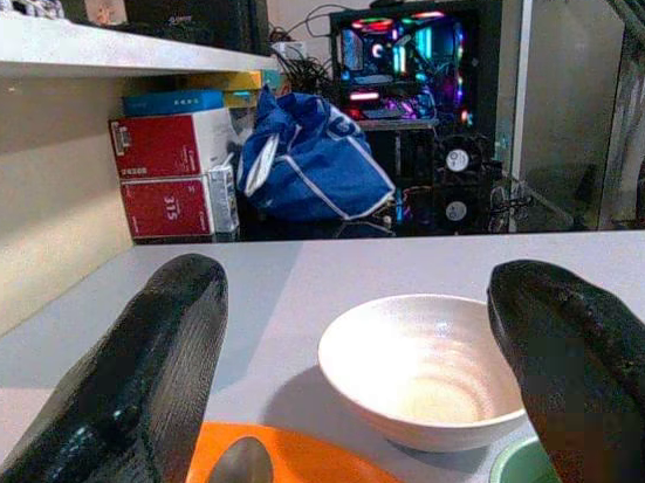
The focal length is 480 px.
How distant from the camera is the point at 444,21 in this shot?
1139 millimetres

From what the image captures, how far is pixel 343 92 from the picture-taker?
1.226 m

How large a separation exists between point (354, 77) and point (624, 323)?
4.064 ft

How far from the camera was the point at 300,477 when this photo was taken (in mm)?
295

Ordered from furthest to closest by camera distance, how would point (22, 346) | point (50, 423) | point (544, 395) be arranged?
point (22, 346) > point (544, 395) > point (50, 423)

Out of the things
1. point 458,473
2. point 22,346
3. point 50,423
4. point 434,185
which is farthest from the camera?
point 434,185

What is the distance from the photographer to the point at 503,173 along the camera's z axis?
1072mm

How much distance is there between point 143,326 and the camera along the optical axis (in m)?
0.070

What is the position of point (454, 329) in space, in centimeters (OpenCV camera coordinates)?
(10.6, 7.1, 38.2)

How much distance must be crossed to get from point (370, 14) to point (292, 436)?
1058mm

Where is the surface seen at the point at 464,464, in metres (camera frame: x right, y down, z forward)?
(0.091, 0.143, 0.304)

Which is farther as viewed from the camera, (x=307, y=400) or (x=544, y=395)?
(x=307, y=400)

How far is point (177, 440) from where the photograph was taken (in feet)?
0.235

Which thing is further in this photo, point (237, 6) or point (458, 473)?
point (237, 6)

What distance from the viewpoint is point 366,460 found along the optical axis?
11.53 inches

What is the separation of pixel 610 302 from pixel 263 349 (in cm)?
40.6

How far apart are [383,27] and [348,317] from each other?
101.1 cm

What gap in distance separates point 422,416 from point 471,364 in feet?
0.198

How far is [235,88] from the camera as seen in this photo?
2.951ft

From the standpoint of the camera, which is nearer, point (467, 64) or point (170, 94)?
point (170, 94)

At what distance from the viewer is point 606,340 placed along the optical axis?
0.221 feet

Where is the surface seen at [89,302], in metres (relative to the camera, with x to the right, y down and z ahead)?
(-0.293, 0.077, 0.594)

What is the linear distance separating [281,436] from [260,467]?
1.15 inches
